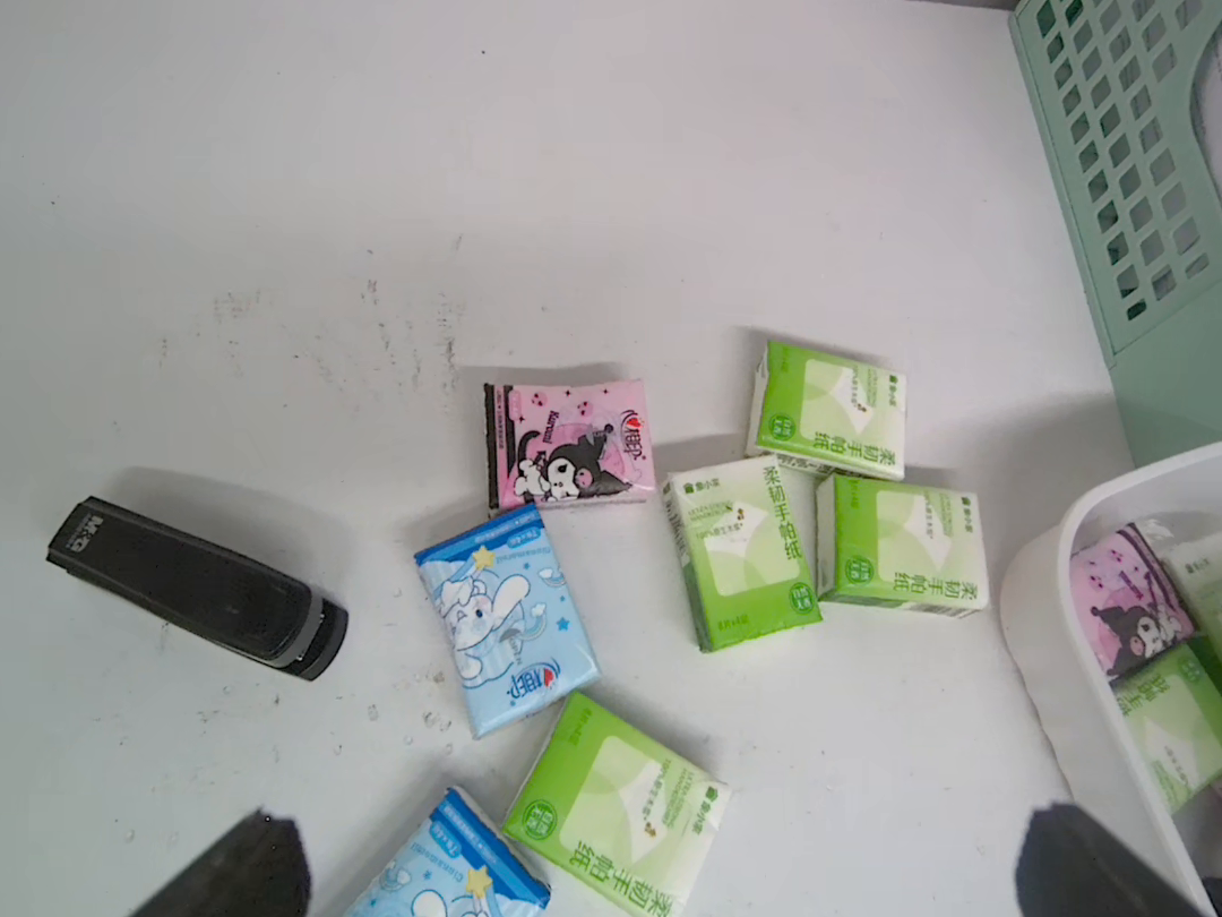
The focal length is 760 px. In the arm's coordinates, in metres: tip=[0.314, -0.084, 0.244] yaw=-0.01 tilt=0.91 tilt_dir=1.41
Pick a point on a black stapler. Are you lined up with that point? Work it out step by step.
Black stapler: pixel (201, 585)
Where the gripper would land if lowered vertically: (558, 801)
Offset right in the picture ≈ -0.134 m
Offset up in the picture ≈ 0.068 m
Picture right, in the arm's axes = (cos(yaw), sin(yaw)) = (cos(-0.01), sin(-0.01)) = (1.000, -0.010)
Picture up, in the arm's axes = (-sin(yaw), cos(yaw)) = (0.010, 1.000)
Move = offset right × picture right + offset up × picture up = -0.134 × (1.000, -0.010) + 0.068 × (0.010, 1.000) = (-0.133, 0.069) m
New position = tip + move = (0.314, -0.084) + (-0.133, 0.069) = (0.181, -0.015) m
Length of the move = √((-0.133)² + 0.069²) = 0.150 m
Lined up (within 0.02 m)? 0.150 ≥ 0.02, so no
